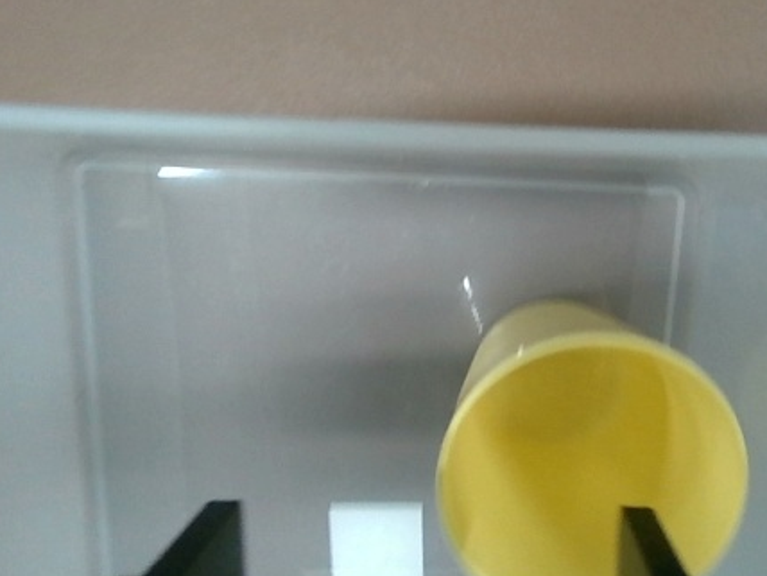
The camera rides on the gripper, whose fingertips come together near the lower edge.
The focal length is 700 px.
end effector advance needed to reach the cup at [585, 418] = 9.1 centimeters
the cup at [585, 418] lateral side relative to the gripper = right
